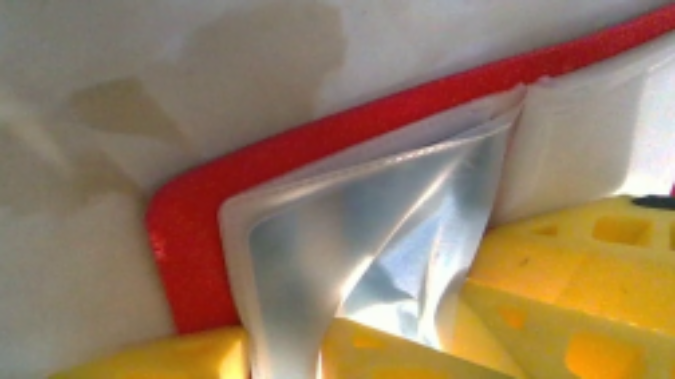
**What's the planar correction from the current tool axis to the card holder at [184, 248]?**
1.3 cm left and 3.1 cm up, roughly.

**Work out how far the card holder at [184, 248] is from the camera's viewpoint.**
Looks like 6.9 cm.

